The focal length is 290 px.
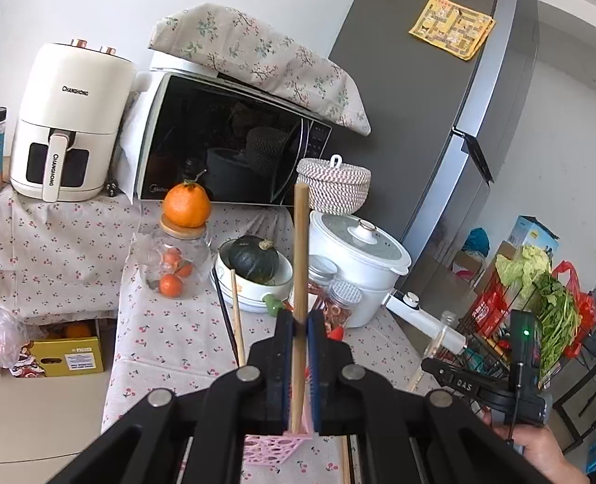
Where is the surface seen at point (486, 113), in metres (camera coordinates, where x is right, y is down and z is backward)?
(0.498, -0.344, -0.577)

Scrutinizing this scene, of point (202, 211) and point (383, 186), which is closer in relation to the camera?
point (202, 211)

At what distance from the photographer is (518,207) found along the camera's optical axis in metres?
2.168

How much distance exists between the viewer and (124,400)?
0.262m

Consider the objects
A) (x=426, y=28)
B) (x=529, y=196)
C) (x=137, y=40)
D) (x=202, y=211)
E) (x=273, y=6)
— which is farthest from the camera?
(x=529, y=196)

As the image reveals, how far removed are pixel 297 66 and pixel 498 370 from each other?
32.05 inches

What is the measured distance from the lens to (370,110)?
2.642 feet

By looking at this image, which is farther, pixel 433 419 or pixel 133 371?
pixel 133 371

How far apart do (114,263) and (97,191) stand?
15.8 centimetres

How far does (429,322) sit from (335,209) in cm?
30.8

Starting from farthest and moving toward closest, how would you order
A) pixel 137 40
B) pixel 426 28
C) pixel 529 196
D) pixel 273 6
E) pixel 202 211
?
pixel 529 196
pixel 273 6
pixel 426 28
pixel 137 40
pixel 202 211

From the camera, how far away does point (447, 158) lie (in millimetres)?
664

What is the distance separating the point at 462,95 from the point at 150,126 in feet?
2.484

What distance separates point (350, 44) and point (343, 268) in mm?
826

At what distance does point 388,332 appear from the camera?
61.7 centimetres

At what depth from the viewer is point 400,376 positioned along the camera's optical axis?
49.2 centimetres

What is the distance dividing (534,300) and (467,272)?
223.8cm

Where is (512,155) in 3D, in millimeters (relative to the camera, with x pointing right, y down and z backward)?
(2156, -876, -2163)

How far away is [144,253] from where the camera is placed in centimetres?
43.1

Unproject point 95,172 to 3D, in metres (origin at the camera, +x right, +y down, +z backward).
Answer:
(-0.391, -0.135, -0.436)

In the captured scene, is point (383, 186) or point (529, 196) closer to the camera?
point (383, 186)

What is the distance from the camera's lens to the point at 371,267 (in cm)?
49.1

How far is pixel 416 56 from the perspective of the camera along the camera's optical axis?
67.6 centimetres
